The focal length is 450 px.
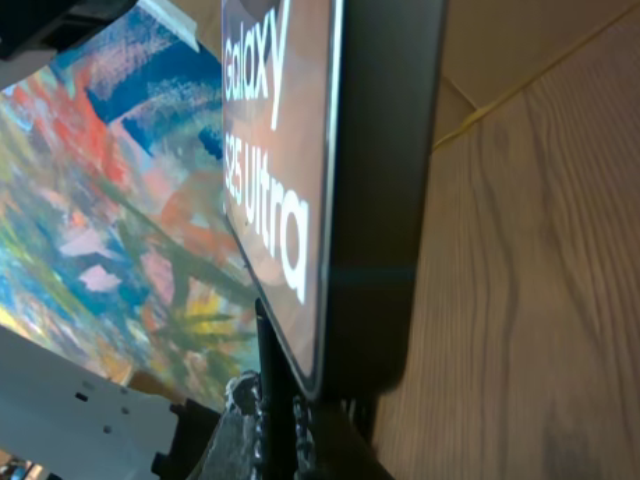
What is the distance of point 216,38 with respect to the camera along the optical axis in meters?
0.69

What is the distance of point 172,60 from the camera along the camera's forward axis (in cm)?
73.8

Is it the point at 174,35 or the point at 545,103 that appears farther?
the point at 174,35

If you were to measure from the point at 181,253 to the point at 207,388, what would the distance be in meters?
0.61

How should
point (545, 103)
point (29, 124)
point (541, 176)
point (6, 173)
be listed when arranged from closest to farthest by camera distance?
1. point (541, 176)
2. point (545, 103)
3. point (29, 124)
4. point (6, 173)

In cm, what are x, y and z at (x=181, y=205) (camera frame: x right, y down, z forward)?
(-29.8, -7.4, 94.9)

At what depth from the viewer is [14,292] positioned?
137.8cm

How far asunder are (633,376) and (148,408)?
0.30 m

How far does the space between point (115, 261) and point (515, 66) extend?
98.6 cm

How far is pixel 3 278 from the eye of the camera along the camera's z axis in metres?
1.34

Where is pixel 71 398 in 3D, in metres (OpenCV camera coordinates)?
(-0.155, 0.099, 0.268)

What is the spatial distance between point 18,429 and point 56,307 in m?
1.31

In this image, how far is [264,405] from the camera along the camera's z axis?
0.08 m

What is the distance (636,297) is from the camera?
1.035ft

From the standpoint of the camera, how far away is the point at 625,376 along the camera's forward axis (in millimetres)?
288

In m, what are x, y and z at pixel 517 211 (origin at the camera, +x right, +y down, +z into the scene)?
(0.193, -0.028, 0.469)

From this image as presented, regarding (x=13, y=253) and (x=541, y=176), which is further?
(x=13, y=253)

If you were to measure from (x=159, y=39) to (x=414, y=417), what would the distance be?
676 millimetres

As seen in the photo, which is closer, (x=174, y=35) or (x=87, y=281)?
(x=174, y=35)

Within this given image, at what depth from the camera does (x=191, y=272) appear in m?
1.09

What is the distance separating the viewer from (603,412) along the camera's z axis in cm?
28.4

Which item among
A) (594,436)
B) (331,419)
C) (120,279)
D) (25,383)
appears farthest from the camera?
(120,279)

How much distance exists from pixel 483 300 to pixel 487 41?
367 mm
